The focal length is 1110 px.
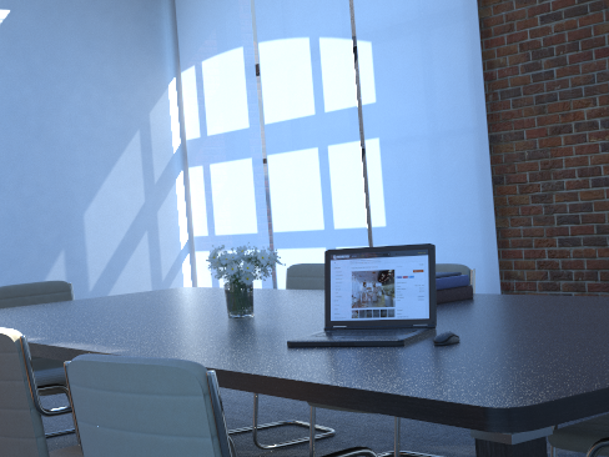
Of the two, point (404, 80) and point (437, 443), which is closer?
point (437, 443)

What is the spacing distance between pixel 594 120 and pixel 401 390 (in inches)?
165

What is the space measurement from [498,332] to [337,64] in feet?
16.1

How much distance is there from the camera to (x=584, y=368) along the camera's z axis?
2.59m

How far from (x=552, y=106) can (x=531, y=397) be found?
177 inches

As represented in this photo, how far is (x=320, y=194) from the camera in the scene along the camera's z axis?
27.4 ft

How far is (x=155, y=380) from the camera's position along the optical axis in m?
2.47

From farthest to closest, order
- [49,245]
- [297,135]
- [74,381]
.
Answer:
1. [49,245]
2. [297,135]
3. [74,381]

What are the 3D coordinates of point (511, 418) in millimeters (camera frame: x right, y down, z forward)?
(405, 373, 2192)

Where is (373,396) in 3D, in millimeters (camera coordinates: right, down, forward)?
(155, 377, 2504)

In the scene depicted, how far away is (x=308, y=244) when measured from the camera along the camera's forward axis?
335 inches

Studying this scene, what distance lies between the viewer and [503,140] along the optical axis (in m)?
6.88

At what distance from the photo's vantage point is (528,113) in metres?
6.69

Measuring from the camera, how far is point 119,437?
260 cm

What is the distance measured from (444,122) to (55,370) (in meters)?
2.90

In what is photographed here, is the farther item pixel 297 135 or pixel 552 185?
pixel 297 135

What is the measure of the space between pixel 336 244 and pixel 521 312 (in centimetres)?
436

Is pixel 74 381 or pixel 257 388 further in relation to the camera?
pixel 257 388

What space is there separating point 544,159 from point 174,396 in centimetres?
458

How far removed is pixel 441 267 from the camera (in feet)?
17.1

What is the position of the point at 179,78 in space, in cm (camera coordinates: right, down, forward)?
(-114, -137, 1002)

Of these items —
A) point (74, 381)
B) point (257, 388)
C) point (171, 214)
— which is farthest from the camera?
point (171, 214)

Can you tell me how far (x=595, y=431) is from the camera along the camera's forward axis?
12.4ft
